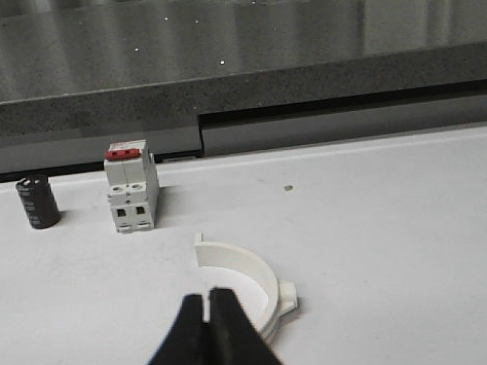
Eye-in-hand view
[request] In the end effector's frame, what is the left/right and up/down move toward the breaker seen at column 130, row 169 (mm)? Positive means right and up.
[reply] [-71, -68]
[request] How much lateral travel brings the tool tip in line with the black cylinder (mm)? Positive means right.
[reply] -166
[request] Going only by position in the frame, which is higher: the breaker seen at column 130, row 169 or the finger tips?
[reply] The breaker seen at column 130, row 169.
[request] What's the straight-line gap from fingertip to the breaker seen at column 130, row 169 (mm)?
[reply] 348
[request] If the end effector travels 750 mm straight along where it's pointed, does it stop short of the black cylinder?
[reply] No.
